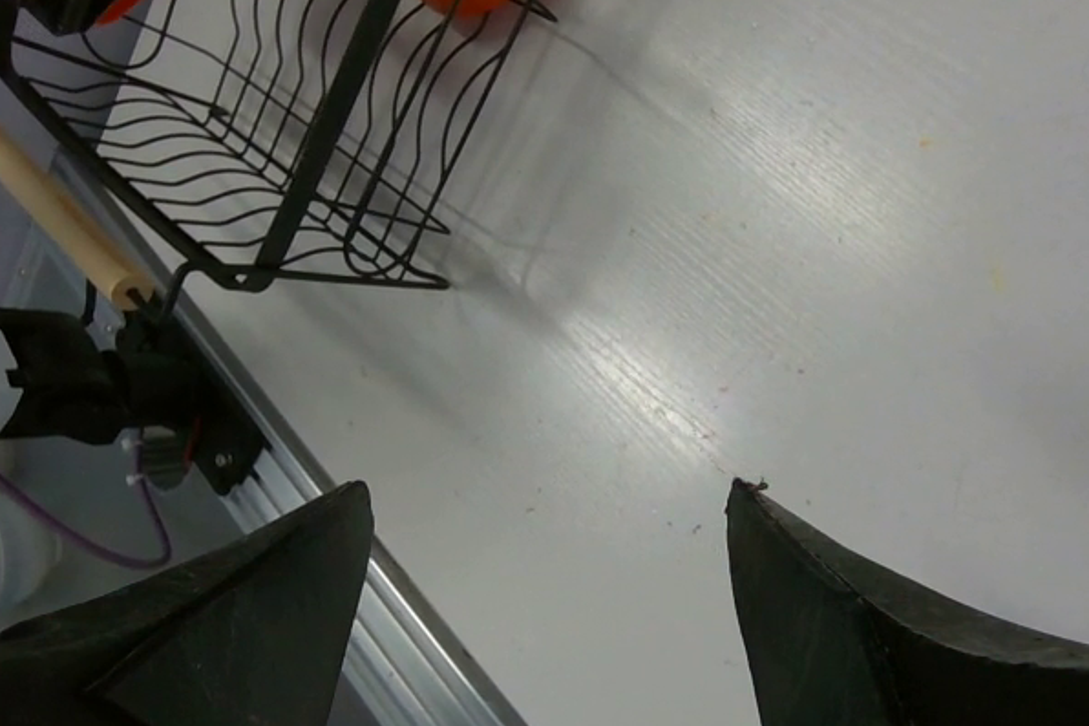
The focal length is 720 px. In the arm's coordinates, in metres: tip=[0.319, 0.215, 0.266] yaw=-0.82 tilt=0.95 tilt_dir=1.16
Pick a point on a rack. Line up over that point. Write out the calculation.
Rack: at (348, 59)
Spot straight below the gripper: (805, 432)
Error right in the image ≈ -0.157 m
Error up in the image ≈ 0.163 m
Image right, in the arm's axes = (cos(yaw), sin(yaw)) = (cos(-0.82), sin(-0.82)) = (0.682, -0.731)
Image up, in the arm's axes = (-sin(yaw), cos(yaw)) = (0.731, 0.682)
Move = error right · image right + error up · image up = -0.157 · (0.682, -0.731) + 0.163 · (0.731, 0.682) = (0.012, 0.226) m
New position = tip + move = (0.319, 0.215) + (0.012, 0.226) = (0.331, 0.441) m
Length of the move = √(0.012² + 0.226²) = 0.226 m
Lined up before the move (within 0.02 m)? 0.226 ≥ 0.02, so no
